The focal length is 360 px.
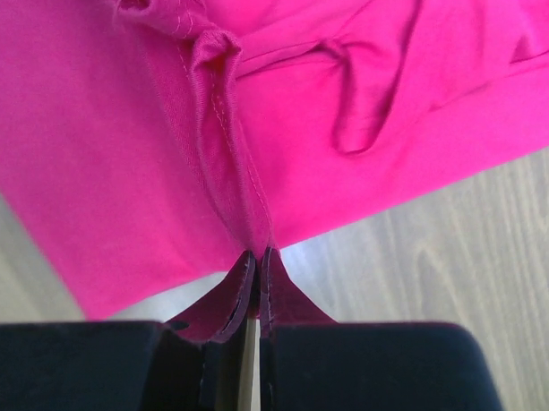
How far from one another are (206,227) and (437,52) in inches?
6.35

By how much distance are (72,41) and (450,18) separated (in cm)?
19.4

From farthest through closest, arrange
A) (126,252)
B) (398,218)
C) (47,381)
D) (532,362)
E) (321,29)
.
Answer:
(532,362) → (398,218) → (126,252) → (321,29) → (47,381)

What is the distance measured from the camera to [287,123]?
0.668 ft

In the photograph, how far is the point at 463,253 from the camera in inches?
9.95

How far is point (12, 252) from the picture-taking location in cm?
20.7

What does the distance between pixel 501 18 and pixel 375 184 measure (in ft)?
0.366

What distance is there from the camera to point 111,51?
0.557 ft

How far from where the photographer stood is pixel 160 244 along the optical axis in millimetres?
208

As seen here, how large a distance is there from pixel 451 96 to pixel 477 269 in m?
0.130

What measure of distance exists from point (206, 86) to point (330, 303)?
6.48 inches

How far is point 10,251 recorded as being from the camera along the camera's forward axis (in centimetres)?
20.6

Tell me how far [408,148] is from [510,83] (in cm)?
7.3

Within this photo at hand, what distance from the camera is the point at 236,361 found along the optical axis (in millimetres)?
60

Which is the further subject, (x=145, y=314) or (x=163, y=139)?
(x=145, y=314)

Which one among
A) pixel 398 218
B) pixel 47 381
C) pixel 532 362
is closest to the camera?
pixel 47 381

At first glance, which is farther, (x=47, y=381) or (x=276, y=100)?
(x=276, y=100)

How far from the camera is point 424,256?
248mm

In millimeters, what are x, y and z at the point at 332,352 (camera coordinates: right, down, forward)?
(5, 13, 31)

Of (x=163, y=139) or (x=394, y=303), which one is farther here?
(x=394, y=303)

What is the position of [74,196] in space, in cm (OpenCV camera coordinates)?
(-11.1, -0.5, 19.6)

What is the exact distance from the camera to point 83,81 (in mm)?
176

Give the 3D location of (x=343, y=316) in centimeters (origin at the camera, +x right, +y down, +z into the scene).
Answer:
(4.9, 7.9, 24.9)
